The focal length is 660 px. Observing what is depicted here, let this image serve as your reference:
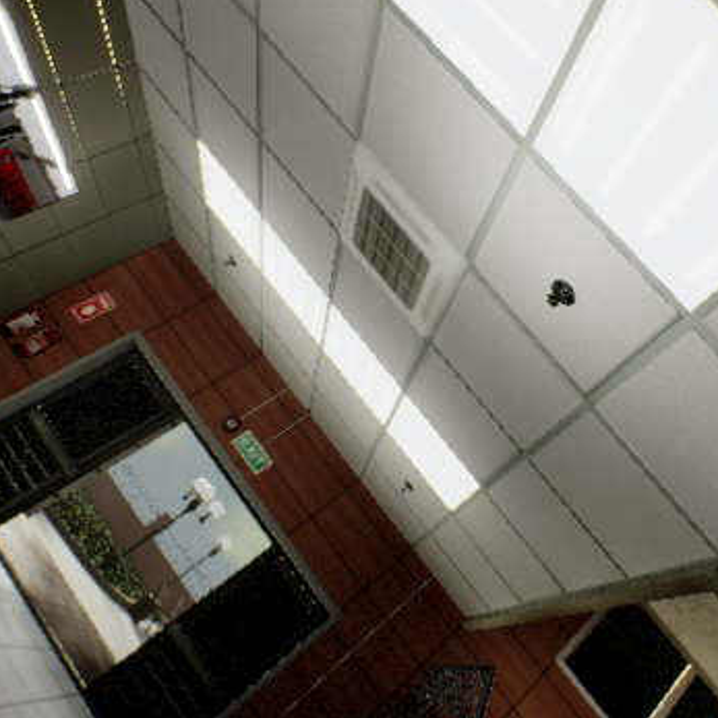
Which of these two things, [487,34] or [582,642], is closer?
[487,34]

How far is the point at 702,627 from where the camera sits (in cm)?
701

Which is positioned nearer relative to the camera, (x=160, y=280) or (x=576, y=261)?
(x=576, y=261)

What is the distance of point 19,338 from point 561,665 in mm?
7236

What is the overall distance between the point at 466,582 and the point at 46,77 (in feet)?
20.0

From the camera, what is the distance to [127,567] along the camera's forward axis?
25.6 metres

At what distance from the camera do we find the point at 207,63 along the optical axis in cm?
505

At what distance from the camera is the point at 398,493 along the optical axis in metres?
7.18

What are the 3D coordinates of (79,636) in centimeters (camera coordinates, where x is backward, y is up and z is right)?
(-862, -314, -309)

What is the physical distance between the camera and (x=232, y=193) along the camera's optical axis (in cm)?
623

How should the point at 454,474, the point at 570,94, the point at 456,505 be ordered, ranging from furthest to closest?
1. the point at 456,505
2. the point at 454,474
3. the point at 570,94

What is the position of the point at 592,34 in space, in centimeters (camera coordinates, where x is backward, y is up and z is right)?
(-211, 113, 81)

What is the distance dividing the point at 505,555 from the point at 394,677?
266cm

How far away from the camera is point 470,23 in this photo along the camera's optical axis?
2569mm

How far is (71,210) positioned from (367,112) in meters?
5.06

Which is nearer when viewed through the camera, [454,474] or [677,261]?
[677,261]

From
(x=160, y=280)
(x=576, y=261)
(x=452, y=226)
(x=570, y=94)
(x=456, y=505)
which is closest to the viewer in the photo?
(x=570, y=94)

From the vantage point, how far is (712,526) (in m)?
3.04

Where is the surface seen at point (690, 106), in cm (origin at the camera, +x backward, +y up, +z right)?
(-194, 82, 107)

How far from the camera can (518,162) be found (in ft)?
9.20

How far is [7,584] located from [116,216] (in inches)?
155

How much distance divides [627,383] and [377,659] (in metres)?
5.52

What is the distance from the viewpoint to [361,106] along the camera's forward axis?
11.9 ft
